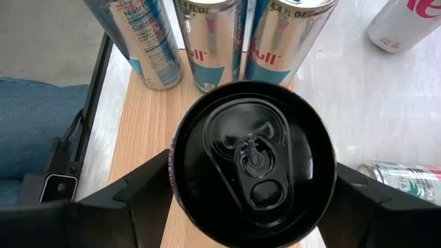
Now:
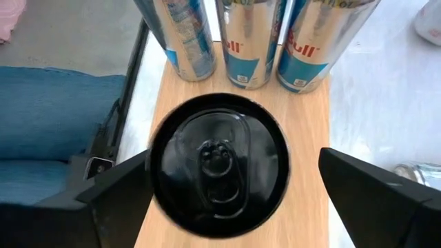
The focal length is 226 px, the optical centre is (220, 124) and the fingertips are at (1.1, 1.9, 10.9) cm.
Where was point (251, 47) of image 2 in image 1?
[216, 56]
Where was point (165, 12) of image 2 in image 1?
[123, 20]
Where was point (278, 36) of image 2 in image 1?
[241, 44]
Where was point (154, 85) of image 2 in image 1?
[119, 94]
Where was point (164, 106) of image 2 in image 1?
[130, 116]
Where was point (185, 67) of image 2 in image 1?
[150, 75]
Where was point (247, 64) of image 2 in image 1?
[213, 72]
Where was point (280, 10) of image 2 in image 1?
[240, 19]
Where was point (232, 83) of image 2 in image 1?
[200, 91]
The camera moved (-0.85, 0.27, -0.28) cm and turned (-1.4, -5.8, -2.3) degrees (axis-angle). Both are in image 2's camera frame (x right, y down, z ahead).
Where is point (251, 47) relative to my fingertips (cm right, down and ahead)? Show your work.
Match in image 1: (216, 56)
Lens distortion: small
Without the rotation = (216, 56) rotated by (1.4, 5.8, 2.3) degrees = (242, 50)
Disparity in x = 242 - 251 = -9 px, too small to triangulate
Depth by eye: about 18.0 cm
Right of the camera = (x - centre x) * depth / focal length = (251 - 220) * 18.0 / 226 = 2.5 cm
Down from the camera = (y - centre y) * depth / focal length = (47 - 124) * 18.0 / 226 = -6.1 cm
Offset = (right, down, depth) - fingertips = (2.5, -6.1, 18.0) - (1.1, 1.9, 10.9) = (1.4, -8.0, 7.1) cm
Between the fingers? no
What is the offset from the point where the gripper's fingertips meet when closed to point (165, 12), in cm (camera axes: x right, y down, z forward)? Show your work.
Match in image 1: (123, 20)
Lens distortion: small
Without the rotation = (123, 20) rotated by (1.4, 5.8, 2.3) degrees = (152, 14)
Disparity in x = 152 - 165 = -13 px
Pixels from centre = 152 - 220 = -68 px
Depth = (focal length * move right - pixels from centre * move ahead) / disparity = (226 * (-0.85) - (-68) * (-0.28)) / (-13) = (-192.1 - 19.04) / (-13) = -211.14 / (-13) = 16.2 cm
Right of the camera = (x - centre x) * depth / focal length = (165 - 220) * 16.2 / 226 = -3.9 cm
Down from the camera = (y - centre y) * depth / focal length = (12 - 124) * 16.2 / 226 = -8.0 cm
Offset = (right, down, depth) - fingertips = (-3.9, -8.0, 16.2) - (1.1, 1.9, 10.9) = (-5.0, -9.9, 5.3) cm
Between the fingers? no
